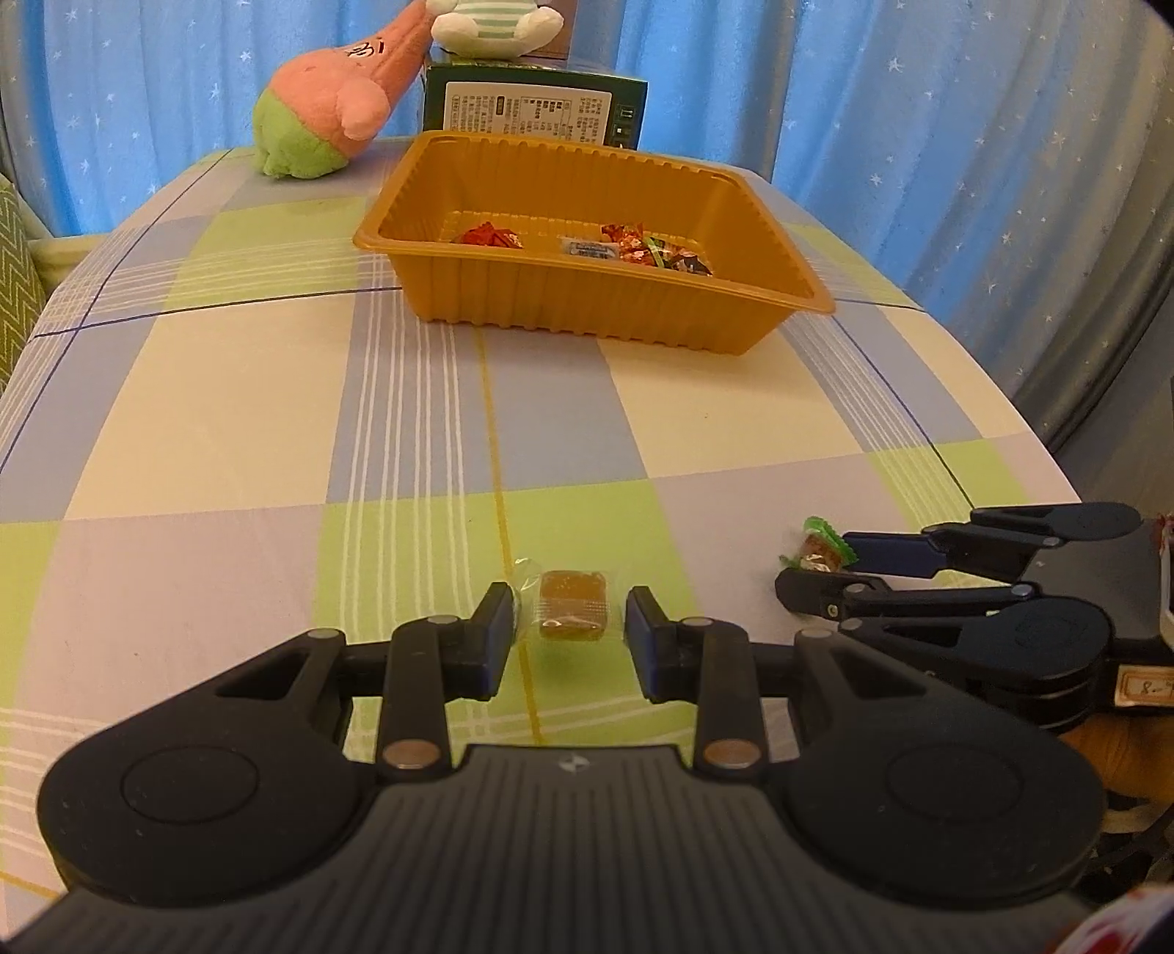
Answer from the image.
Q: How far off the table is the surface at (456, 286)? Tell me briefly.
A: Its height is 3.3 cm.
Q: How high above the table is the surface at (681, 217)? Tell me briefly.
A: It's 2.4 cm up.
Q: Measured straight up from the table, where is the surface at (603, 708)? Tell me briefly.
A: Its height is 0.0 cm.
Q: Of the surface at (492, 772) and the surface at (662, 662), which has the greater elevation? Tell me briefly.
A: The surface at (492, 772) is higher.
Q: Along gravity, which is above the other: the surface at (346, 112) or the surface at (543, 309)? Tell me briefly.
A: The surface at (346, 112) is higher.
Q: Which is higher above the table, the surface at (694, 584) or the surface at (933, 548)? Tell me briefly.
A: It's the surface at (933, 548).
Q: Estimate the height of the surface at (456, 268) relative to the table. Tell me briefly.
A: It's 4.7 cm up.
